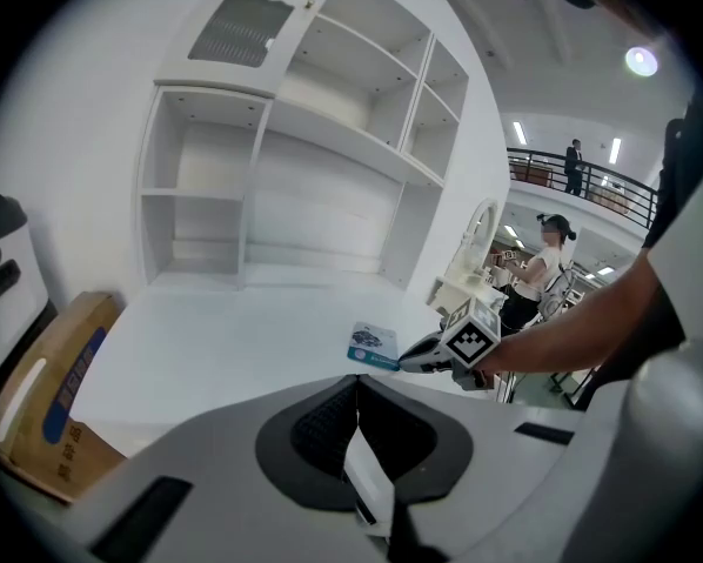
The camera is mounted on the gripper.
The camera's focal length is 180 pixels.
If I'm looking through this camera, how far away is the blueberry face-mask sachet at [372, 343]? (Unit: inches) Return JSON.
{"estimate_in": 15.8}
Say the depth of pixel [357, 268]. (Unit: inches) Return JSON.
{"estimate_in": 36.3}
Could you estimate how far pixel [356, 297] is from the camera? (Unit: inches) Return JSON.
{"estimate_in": 24.4}
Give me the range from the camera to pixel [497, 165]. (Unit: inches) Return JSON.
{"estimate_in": 49.3}
